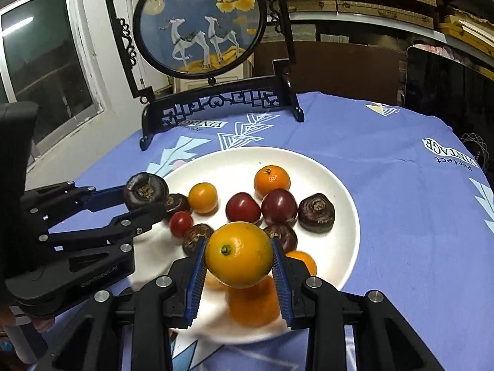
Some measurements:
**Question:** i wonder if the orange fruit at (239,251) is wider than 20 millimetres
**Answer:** Yes.

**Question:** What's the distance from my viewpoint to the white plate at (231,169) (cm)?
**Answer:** About 30.8 centimetres.

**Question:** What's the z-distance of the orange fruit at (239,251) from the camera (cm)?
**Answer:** About 9.4 centimetres.

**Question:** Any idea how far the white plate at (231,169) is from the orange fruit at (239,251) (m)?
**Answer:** About 0.222 metres.

